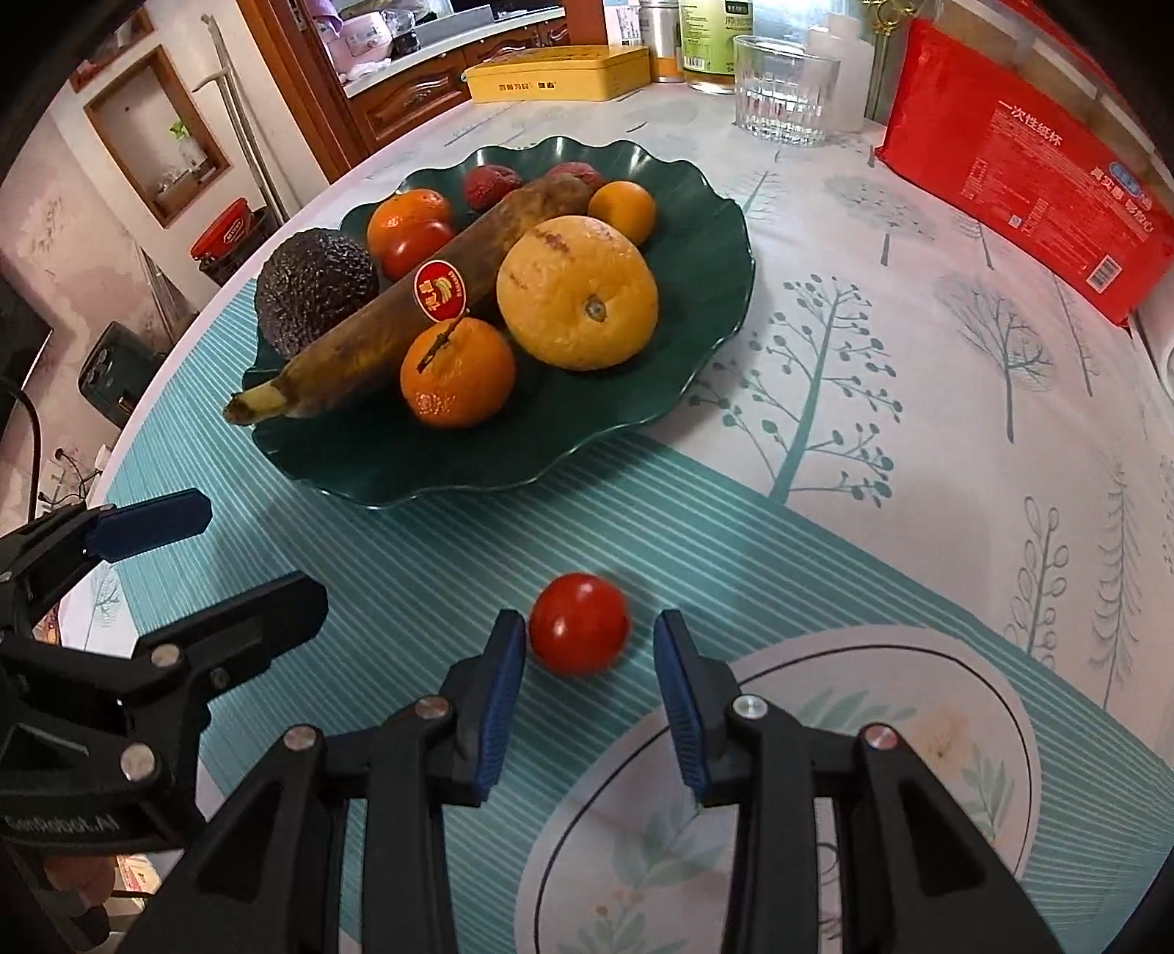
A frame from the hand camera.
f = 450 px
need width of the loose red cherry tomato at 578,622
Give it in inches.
It measures about 1 inch.
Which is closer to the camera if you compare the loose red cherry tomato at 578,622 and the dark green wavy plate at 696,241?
The loose red cherry tomato, I think.
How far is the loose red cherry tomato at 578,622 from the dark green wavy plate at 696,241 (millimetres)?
I'd say 163 millimetres.
